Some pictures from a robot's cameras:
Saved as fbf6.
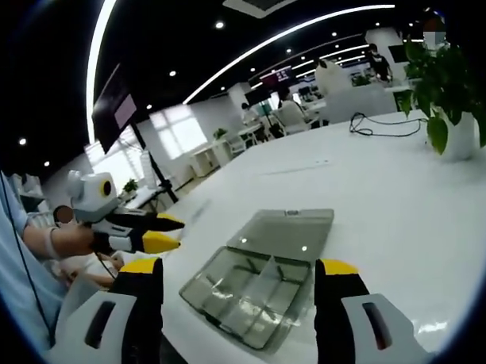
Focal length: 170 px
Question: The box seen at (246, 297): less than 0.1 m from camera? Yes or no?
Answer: no

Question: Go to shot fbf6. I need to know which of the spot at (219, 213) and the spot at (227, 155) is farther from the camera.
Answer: the spot at (227, 155)

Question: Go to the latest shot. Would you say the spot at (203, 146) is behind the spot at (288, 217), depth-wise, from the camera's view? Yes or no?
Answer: yes

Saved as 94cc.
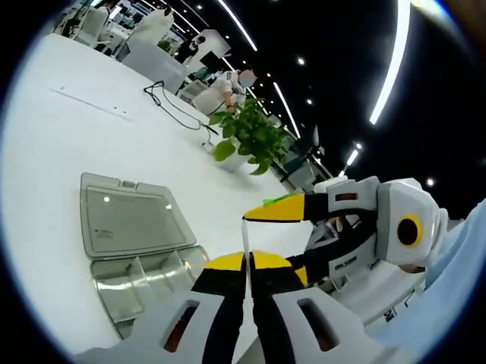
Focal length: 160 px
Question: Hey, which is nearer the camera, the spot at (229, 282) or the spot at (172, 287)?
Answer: the spot at (229, 282)

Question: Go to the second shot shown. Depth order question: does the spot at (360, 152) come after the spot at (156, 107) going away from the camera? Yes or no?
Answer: yes

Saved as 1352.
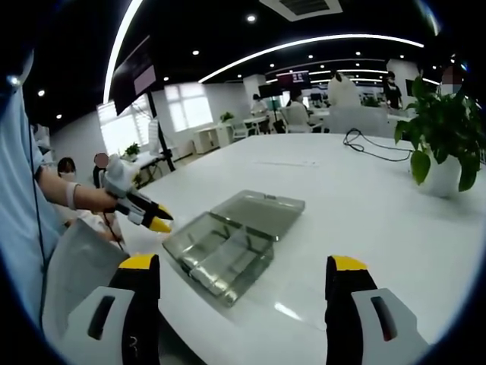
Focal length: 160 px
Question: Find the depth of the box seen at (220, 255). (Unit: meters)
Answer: 0.27 m

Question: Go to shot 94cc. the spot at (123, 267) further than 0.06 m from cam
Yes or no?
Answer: yes

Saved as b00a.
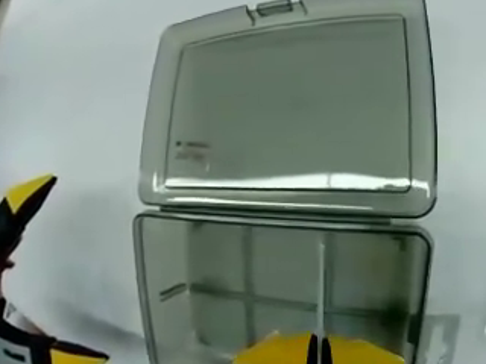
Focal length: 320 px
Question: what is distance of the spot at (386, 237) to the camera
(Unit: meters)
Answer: 0.16 m

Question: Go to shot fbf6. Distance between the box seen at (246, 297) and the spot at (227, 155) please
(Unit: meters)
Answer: 3.80 m

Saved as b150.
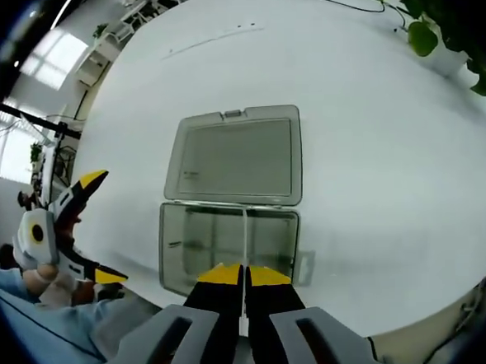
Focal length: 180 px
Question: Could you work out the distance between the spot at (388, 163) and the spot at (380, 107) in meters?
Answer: 0.09 m

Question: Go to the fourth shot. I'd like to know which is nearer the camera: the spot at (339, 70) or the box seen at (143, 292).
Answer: the spot at (339, 70)

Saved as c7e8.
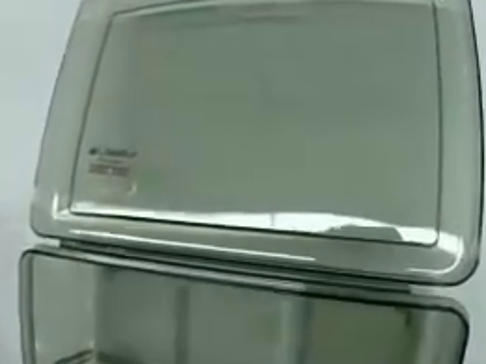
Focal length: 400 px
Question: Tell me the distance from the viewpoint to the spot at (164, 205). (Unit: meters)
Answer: 0.14 m

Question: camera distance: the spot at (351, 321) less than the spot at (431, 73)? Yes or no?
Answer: no

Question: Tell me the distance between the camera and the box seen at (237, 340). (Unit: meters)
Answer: 0.16 m

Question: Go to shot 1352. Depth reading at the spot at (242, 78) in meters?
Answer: 5.16 m

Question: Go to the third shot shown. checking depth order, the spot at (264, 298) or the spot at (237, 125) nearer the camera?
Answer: the spot at (264, 298)

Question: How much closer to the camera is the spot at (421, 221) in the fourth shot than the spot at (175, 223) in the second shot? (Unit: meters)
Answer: 0.08 m

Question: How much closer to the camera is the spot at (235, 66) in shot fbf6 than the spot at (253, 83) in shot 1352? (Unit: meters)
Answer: 0.89 m

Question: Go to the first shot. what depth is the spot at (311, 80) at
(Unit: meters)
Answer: 4.94 m

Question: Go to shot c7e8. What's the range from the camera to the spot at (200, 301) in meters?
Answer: 0.16 m

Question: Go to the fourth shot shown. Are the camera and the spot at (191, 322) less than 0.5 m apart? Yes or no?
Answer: yes

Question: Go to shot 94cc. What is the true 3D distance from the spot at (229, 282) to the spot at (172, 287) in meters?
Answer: 0.16 m

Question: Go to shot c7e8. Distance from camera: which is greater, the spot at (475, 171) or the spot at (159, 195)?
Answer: the spot at (159, 195)

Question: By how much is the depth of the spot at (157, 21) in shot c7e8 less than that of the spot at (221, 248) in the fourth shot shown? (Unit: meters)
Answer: 0.05 m

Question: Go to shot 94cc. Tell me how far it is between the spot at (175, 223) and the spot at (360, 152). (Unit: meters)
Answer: 4.72 m

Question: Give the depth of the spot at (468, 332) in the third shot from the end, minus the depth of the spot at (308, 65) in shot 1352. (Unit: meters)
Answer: -3.95 m

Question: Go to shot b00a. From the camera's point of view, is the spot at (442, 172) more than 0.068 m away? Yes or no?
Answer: yes

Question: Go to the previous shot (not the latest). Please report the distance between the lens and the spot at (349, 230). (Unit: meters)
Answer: 0.17 m

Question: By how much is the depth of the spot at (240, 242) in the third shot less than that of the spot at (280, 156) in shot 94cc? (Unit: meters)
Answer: 0.40 m

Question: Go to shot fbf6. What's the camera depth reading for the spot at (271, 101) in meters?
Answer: 3.89 m

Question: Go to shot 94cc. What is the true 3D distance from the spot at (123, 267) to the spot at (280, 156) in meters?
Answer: 0.64 m

